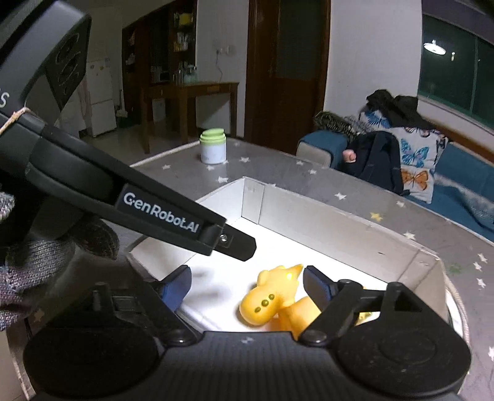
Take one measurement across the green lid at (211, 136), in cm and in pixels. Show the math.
Real span ≈ 5.9 cm
Opposite edges: (200, 137), (225, 135)
Span in the image = √((225 − 200)² + (137 − 135)²) = 25 px
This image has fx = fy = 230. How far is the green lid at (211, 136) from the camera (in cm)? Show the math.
Depth = focal length × real span ÷ span in the image = 230 × 5.9 ÷ 25 = 54.3 cm
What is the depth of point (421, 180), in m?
1.13
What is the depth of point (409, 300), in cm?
7.0
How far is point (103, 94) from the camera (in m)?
3.08
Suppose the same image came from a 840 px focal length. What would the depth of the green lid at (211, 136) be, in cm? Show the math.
Depth = focal length × real span ÷ span in the image = 840 × 5.9 ÷ 25 = 198.2 cm
